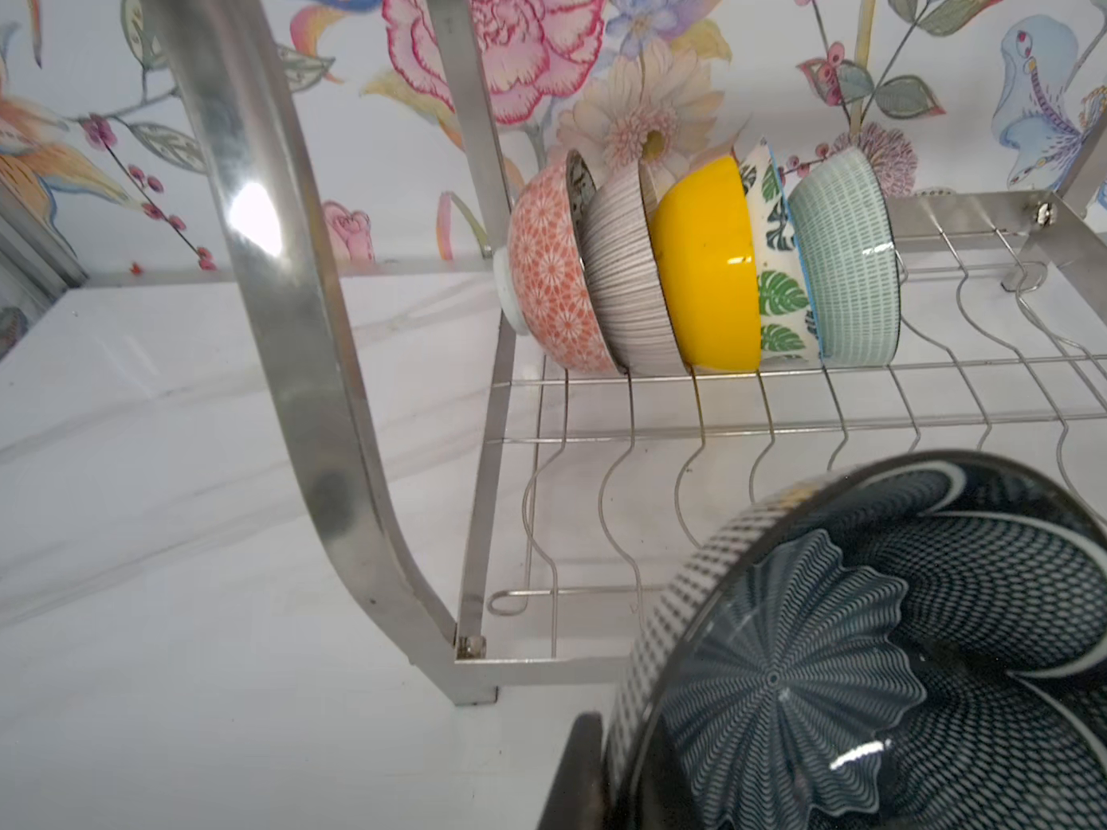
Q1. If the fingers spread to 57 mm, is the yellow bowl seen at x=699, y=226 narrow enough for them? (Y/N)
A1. Y

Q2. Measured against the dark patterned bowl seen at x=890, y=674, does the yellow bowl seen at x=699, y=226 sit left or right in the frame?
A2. left

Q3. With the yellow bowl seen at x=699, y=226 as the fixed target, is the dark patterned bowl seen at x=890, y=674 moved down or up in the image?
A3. up

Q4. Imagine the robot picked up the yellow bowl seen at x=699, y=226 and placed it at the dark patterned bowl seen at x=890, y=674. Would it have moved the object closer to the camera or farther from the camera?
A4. closer

